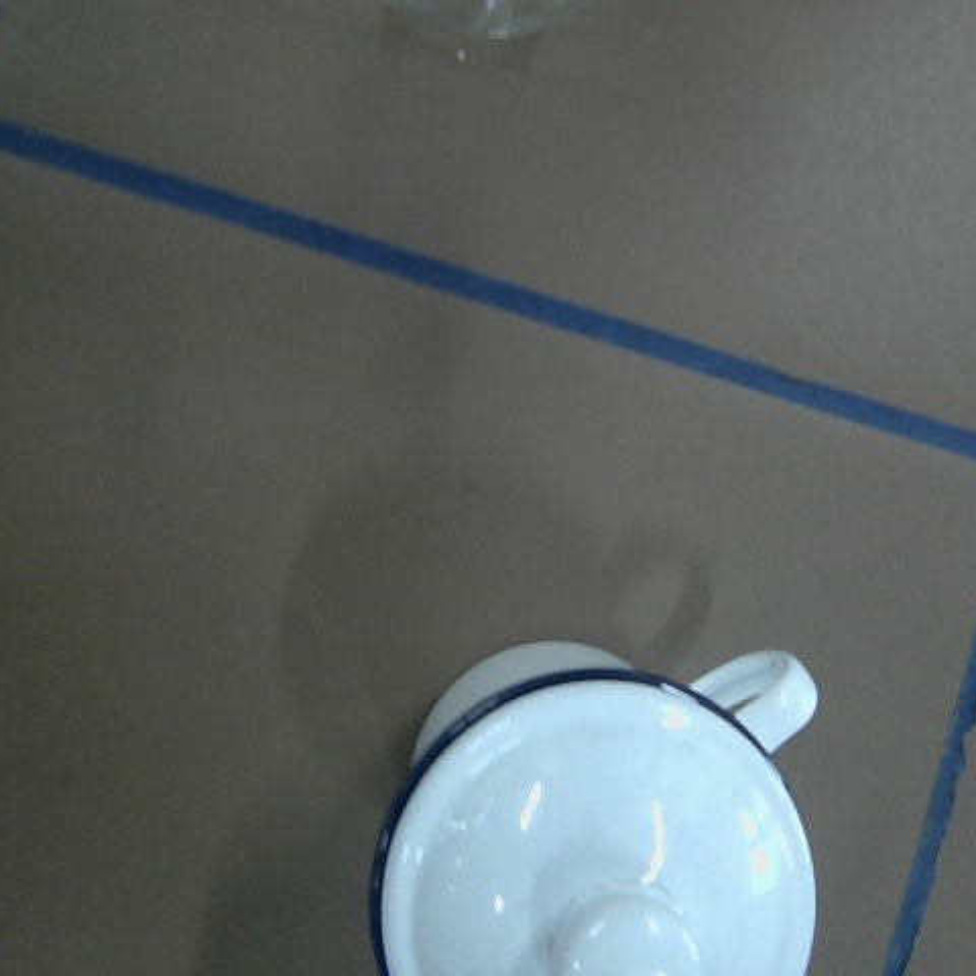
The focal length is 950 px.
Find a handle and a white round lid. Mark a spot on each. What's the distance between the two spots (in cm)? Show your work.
Handle: at (765, 686), depth ~ 27.4 cm
White round lid: at (598, 824), depth ~ 22.0 cm
Gap across the image ~ 5.6 cm
Depth gap = 27.4 - 22.0 = 5.4 cm
Distance = sqrt(gap across the image**2 + depth gap**2) = sqrt(5.6**2 + 5.4**2) = 7.8 cm
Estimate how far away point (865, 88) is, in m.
0.34
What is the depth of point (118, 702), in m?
0.32
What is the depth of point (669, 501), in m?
0.34
